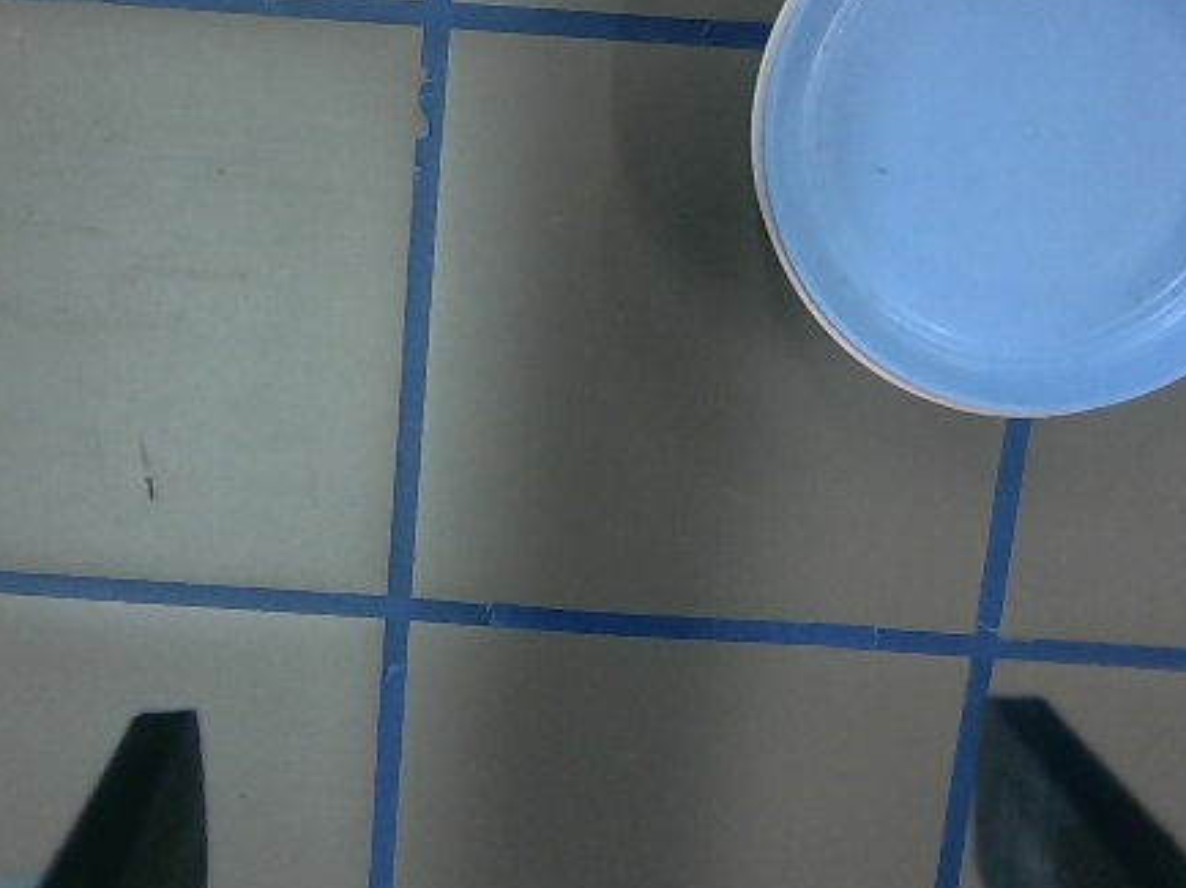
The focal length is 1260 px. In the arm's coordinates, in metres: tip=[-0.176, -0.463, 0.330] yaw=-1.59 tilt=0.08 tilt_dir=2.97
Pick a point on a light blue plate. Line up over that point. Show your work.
Light blue plate: at (1050, 94)
Going straight down, the gripper lands at: (524, 267)
Offset right in the image: about 0.199 m
Offset up in the image: about 0.067 m
Image right, in the arm's axes = (cos(yaw), sin(yaw)) = (cos(-1.59), sin(-1.59)) = (-0.019, -1.000)
Image up, in the arm's axes = (-sin(yaw), cos(yaw)) = (1.000, -0.019)
Move = offset right * image right + offset up * image up = 0.199 * (-0.019, -1.000) + 0.067 * (1.000, -0.019) = (0.063, -0.200) m
Target = tip + move = (-0.176, -0.463) + (0.063, -0.200) = (-0.113, -0.663) m
Length of the move = sqrt(0.063^2 + (-0.200)^2) = 0.210 m
Lined up already (within 0.02 m)? 0.210 >= 0.02, so no
